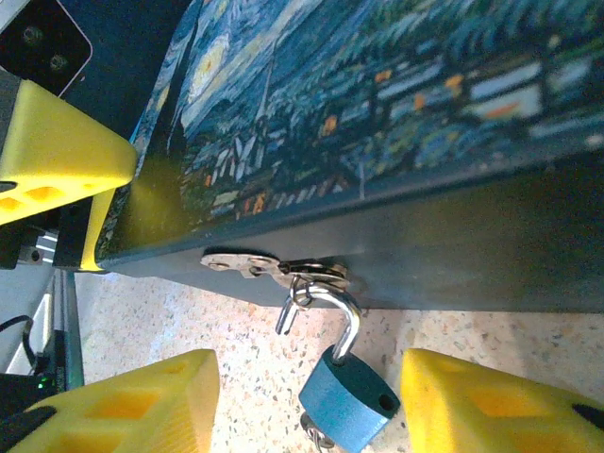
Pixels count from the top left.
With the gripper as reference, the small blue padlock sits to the right.
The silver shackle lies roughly 21 mm from the fingertips.
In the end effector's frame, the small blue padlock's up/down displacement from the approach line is 10 mm down.
